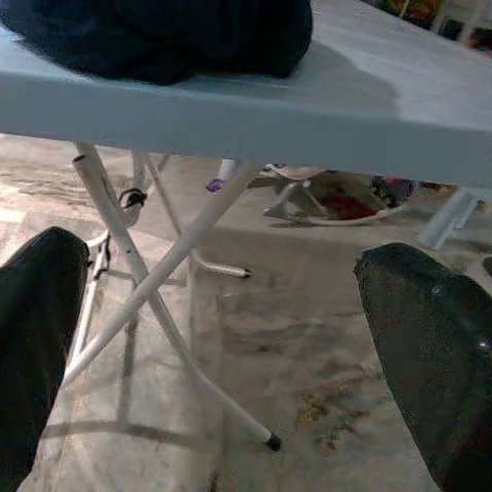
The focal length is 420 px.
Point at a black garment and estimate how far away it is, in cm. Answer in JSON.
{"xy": [156, 41], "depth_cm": 22.7}
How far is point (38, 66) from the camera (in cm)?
24.7
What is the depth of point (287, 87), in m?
0.275
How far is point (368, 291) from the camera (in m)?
0.098
